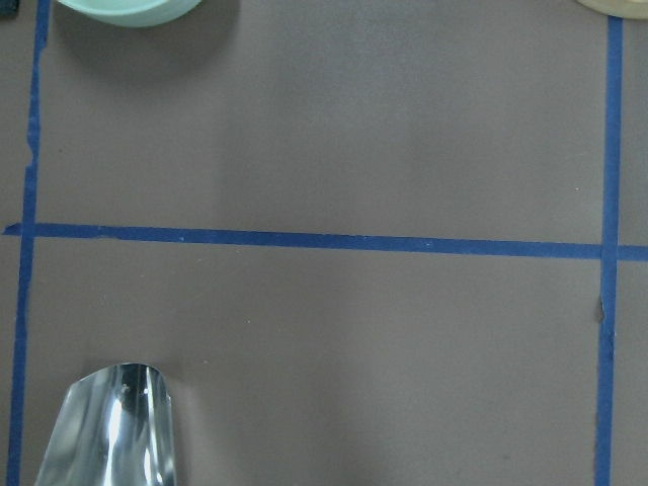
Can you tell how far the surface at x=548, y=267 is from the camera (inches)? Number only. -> 12.3
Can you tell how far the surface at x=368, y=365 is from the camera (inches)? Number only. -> 12.5
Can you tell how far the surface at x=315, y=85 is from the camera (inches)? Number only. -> 12.8
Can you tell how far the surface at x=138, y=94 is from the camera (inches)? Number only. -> 13.1
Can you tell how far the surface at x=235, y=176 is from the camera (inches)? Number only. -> 12.9
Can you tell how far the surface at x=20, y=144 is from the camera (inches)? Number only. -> 13.3
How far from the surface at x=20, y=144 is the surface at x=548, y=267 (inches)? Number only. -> 15.0
